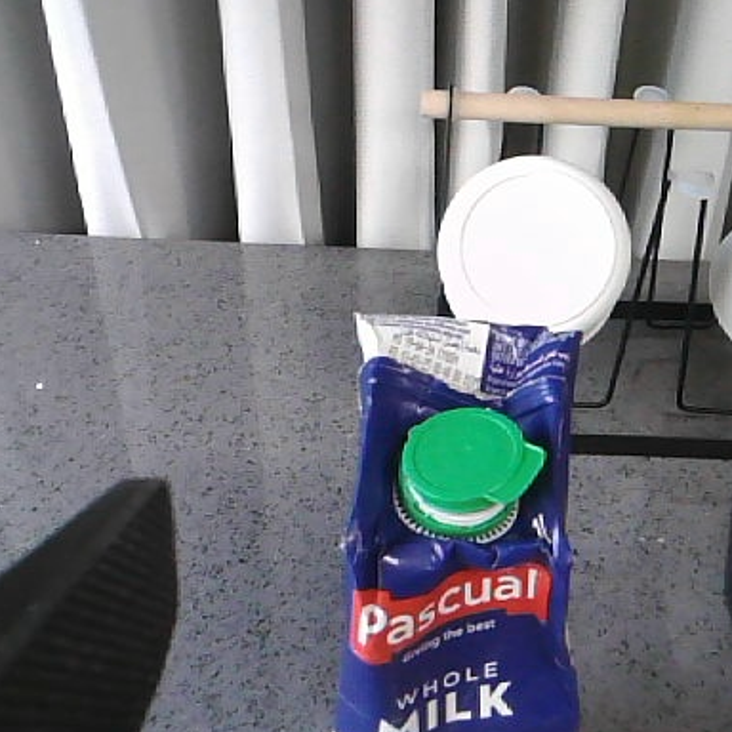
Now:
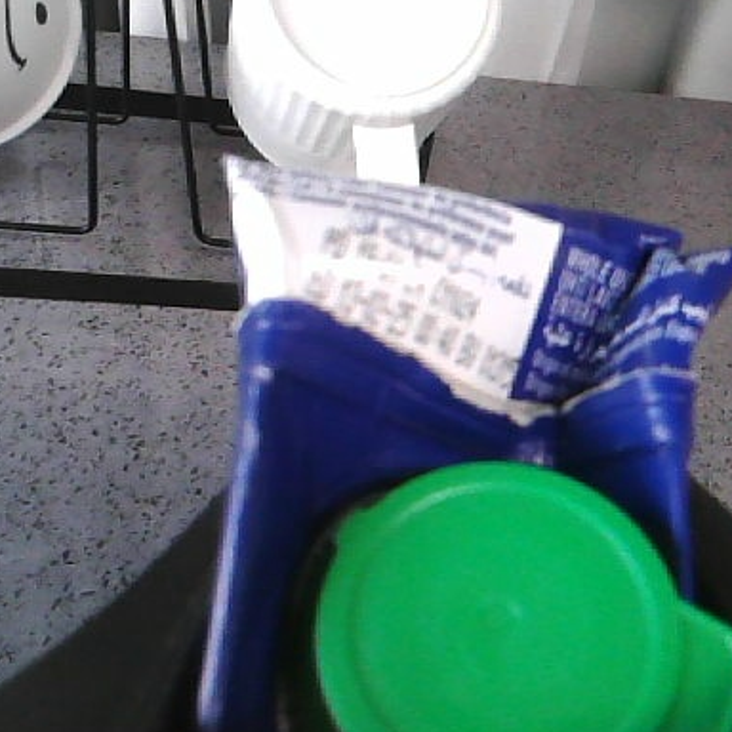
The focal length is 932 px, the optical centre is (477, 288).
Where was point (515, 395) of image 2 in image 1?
moved
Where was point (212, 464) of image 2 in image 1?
out of view
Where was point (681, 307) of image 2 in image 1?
moved
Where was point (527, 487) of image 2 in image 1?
moved
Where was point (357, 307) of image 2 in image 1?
moved
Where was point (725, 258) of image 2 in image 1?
moved
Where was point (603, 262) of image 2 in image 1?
moved
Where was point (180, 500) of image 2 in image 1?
out of view
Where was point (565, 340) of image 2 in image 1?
moved
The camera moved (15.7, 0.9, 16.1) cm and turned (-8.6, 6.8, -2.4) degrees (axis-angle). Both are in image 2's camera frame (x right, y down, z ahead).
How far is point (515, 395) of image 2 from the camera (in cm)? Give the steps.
In image 1: it moved, so can't triangulate
Estimated depth ≈ 9.4 cm
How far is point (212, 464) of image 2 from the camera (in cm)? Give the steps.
In image 1: out of view, so can't triangulate
Estimated depth ≈ 31.3 cm
